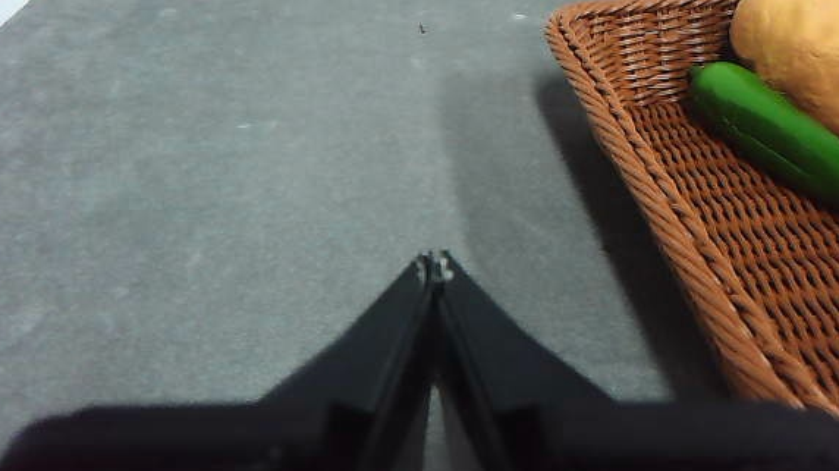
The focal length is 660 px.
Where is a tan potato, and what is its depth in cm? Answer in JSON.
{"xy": [819, 50], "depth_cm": 31.7}
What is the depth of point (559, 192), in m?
0.336
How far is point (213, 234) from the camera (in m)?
0.319
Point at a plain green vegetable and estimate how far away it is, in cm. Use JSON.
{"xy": [789, 140], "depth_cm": 30.5}
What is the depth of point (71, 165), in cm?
37.3
